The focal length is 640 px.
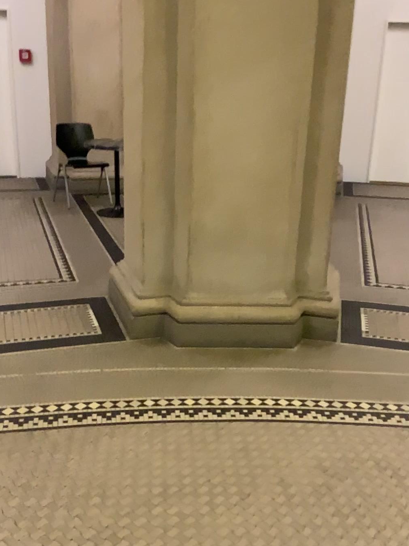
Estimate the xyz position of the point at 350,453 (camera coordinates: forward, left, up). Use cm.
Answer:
(263, -59, -73)

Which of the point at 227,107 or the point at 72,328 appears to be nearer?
the point at 227,107

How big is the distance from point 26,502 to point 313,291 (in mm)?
2056

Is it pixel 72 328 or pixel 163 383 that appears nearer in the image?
pixel 163 383

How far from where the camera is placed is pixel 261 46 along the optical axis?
3169 mm

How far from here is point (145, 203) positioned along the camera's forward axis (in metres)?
3.61

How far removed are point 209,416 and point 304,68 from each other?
1.77m

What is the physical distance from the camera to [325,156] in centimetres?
342

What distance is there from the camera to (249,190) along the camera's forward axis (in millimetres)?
3397

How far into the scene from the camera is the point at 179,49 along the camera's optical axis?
321cm

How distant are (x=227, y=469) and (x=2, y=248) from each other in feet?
10.1

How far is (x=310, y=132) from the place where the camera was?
3362 millimetres

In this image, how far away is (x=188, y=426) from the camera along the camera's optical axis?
2.80 meters

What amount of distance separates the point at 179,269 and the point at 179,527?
5.38 feet

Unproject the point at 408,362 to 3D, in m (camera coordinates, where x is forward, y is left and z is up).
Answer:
(3.49, -1.09, -0.48)

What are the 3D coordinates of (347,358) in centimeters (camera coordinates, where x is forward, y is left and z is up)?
(349, -77, -46)

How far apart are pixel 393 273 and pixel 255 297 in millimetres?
1750

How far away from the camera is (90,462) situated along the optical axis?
8.24 feet

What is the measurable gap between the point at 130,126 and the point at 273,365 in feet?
5.20

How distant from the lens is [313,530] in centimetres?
218
